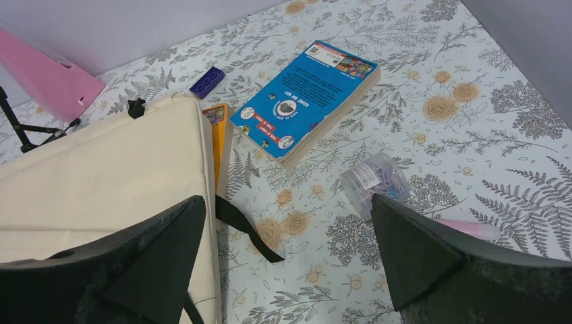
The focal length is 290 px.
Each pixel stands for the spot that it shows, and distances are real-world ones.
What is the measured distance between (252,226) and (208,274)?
8.4 cm

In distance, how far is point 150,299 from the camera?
0.303ft

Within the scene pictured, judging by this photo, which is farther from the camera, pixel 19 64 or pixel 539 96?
pixel 19 64

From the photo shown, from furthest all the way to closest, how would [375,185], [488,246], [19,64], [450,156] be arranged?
[19,64] → [450,156] → [375,185] → [488,246]

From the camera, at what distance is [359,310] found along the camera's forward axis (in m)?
0.300

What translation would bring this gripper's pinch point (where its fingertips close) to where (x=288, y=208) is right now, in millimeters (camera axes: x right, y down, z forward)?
(0, 37, 225)

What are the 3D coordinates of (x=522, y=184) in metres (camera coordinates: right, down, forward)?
(0.252, 0.021, 0.311)

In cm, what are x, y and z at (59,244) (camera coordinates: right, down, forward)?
(-30.6, 10.6, 38.5)

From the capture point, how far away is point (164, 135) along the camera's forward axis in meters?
0.385

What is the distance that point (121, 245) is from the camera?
0.082 metres

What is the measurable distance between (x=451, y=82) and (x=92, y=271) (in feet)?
1.459

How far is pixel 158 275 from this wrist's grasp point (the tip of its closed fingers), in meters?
0.070

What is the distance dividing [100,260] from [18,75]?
2.192 feet

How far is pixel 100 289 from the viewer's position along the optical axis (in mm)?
68

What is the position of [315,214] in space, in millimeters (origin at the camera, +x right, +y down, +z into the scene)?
(33, 60, 361)

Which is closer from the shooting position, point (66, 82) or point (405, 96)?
point (405, 96)

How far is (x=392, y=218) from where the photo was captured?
118mm

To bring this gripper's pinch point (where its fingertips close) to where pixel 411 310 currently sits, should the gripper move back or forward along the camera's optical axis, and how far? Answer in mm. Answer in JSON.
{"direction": "back", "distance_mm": 48}

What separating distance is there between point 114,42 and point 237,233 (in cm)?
51.0

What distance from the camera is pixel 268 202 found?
0.387 metres

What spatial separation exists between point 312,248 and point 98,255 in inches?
11.43

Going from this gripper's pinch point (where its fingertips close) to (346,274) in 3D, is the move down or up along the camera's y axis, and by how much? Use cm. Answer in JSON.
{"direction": "down", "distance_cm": 10.1}

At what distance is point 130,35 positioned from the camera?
23.52 inches

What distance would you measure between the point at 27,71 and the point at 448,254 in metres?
0.711

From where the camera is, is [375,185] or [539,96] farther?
[539,96]

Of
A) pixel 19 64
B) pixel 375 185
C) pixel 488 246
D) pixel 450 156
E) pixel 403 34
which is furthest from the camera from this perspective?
pixel 19 64

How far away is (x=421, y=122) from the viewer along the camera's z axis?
1.244 ft
